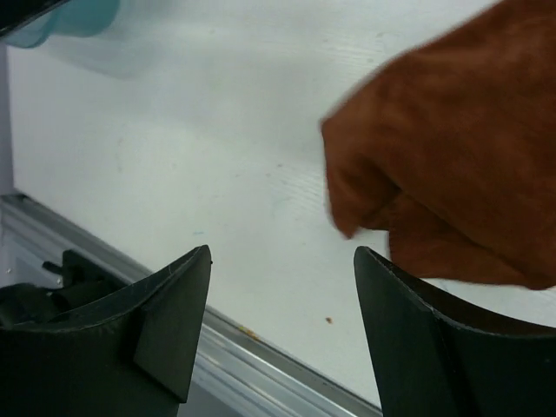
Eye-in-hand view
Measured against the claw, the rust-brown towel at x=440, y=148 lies right.
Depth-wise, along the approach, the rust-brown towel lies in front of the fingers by 0.103 m.
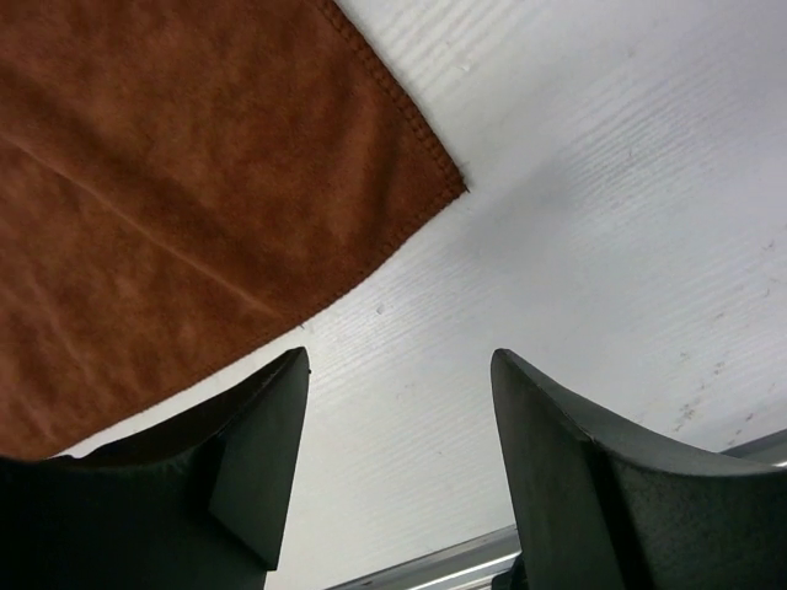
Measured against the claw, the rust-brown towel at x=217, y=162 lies left.
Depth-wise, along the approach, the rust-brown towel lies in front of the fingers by 0.097 m.
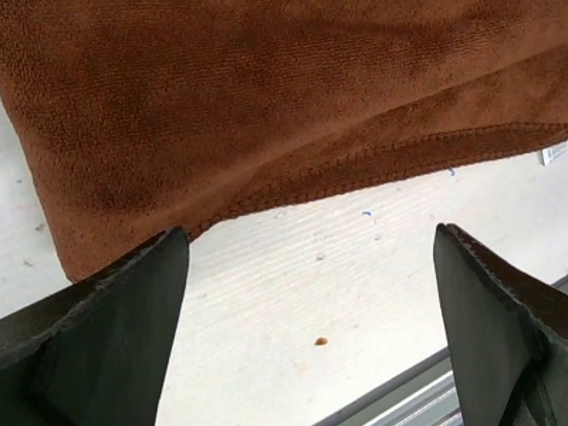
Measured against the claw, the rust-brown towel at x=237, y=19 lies left.
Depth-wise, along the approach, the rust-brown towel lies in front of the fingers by 0.079 m.
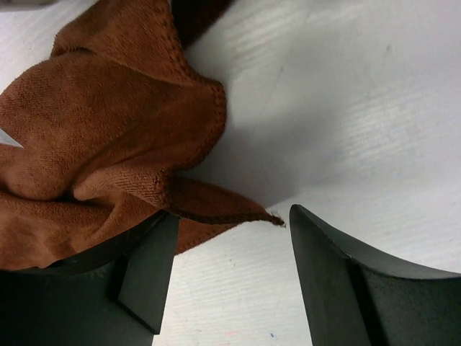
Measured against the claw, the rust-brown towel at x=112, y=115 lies left.
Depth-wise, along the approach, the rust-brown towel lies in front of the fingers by 0.037 m.
